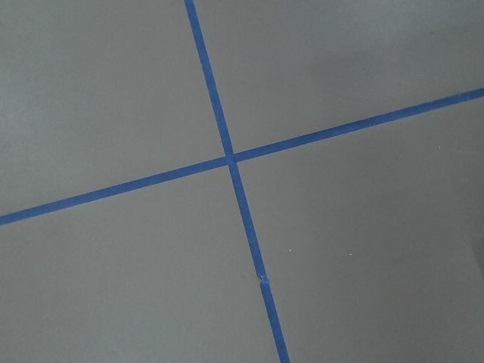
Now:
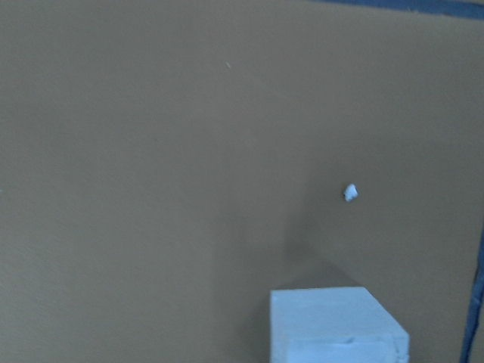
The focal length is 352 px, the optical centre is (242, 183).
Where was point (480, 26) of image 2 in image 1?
out of view
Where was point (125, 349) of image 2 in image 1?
[441, 321]
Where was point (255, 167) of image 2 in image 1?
[471, 193]
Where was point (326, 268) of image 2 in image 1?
out of view
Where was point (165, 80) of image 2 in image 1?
[408, 166]
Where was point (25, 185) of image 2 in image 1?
[356, 247]
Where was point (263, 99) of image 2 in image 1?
[461, 157]
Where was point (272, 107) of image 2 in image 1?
[467, 159]
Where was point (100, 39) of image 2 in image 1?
[368, 157]
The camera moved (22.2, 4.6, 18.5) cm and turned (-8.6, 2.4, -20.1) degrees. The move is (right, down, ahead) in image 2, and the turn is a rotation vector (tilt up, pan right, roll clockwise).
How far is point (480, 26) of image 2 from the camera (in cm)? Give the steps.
Same point in image 1: out of view, so can't triangulate
Estimated depth ≈ 21.6 cm
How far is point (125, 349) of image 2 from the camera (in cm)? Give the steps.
Same point in image 1: (441, 321)
Lens distortion: small
Without the rotation = (441, 321) rotated by (8.6, -2.4, 20.1) degrees = (366, 314)
Shift in x = 366 − 125 = 241 px
Pixels from centre = 366 − 242 = 124 px
Depth = (focal length × move right − pixels from centre × move ahead) / shift = (352 × 22.2 − 124 × 18.5) / 241 = (7814.4 − 2294) / 241 = 5520.4 / 241 = 22.9 cm
